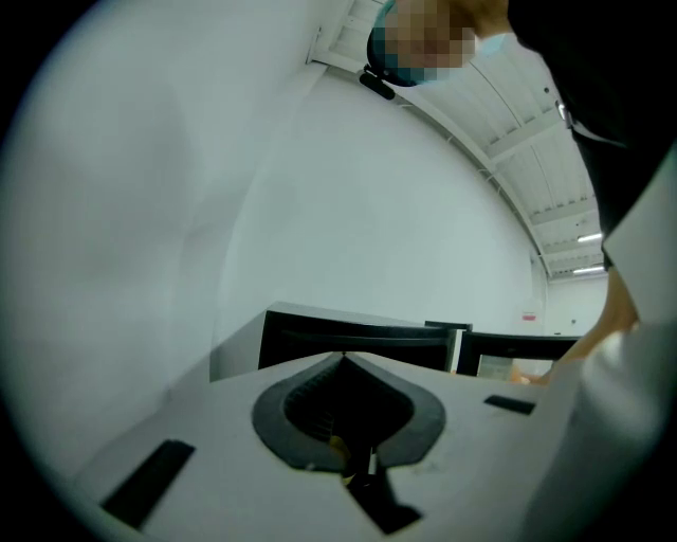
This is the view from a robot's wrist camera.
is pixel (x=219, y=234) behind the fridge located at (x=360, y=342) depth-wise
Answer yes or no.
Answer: Yes.
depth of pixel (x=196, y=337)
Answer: Its depth is about 14.2 inches.
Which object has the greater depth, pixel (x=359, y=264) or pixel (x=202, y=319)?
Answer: It's pixel (x=359, y=264).
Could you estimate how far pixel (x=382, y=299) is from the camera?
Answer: 25.1 inches or so.
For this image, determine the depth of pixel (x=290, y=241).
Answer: 20.8 inches from the camera.
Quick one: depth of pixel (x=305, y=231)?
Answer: I'd estimate 21.7 inches.
